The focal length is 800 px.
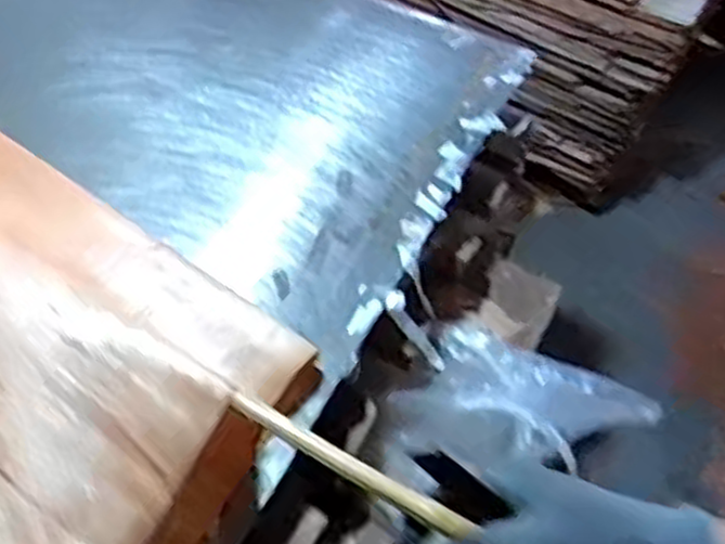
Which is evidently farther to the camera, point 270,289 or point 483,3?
point 483,3

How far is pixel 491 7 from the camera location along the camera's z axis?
159.3 centimetres

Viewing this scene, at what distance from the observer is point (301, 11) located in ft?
3.058

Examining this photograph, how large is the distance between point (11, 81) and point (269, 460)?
49.0 cm

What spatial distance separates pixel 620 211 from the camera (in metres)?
1.999

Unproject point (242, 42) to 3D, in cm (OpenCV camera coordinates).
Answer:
(-13.2, -25.5, 86.4)

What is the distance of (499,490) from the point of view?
486 mm

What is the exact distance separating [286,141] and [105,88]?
0.206 metres

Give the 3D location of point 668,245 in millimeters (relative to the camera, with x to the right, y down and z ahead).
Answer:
(690, -76, 2078)

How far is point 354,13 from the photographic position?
0.947m

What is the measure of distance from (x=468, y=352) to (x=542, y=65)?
0.941 metres

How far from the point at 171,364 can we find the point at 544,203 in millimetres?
614

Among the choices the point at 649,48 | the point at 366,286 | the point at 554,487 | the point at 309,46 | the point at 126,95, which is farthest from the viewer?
the point at 649,48

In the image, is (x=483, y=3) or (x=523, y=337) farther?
(x=483, y=3)

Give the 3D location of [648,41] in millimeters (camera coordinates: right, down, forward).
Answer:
(499, -419, 1535)

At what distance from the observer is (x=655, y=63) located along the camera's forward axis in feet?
5.128

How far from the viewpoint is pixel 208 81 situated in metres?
0.823

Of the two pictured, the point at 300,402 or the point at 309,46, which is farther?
the point at 309,46

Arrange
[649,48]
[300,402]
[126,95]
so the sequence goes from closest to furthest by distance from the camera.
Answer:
[300,402] → [126,95] → [649,48]

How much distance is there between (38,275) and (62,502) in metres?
0.151

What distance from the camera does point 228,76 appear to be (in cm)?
83.3

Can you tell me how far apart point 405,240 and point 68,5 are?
1.585 feet

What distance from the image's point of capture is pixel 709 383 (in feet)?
5.921
